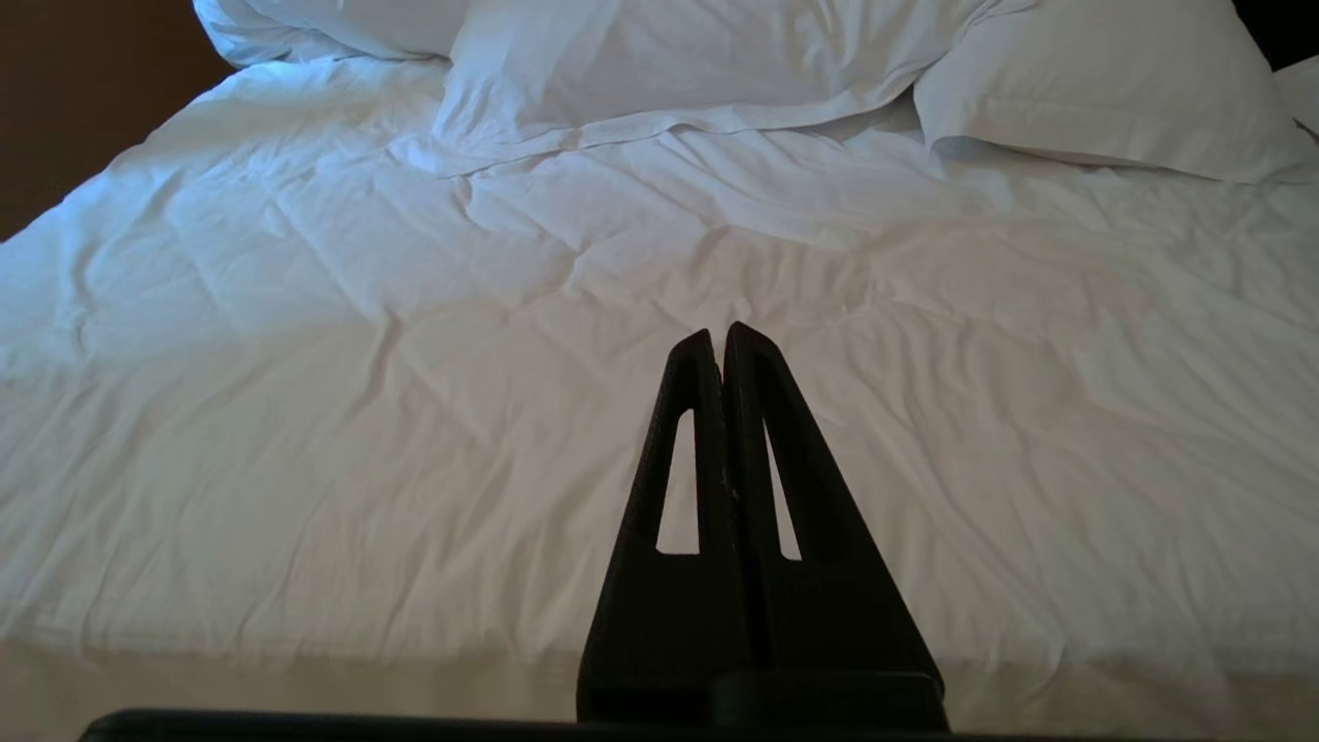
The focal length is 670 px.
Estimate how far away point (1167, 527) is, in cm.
43.7
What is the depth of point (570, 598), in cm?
42.7
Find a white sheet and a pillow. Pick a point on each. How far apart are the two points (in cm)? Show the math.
White sheet: at (336, 343), depth ≈ 59.1 cm
Pillow: at (1115, 80), depth ≈ 73.7 cm
Gap in the image plane ≈ 85.0 cm
Depth gap = 73.7 − 59.1 = 14.6 cm
Distance = √(gap in the image plane² + depth gap²) = √(85.0² + 14.6²) = 86.2 cm
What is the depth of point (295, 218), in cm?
75.0
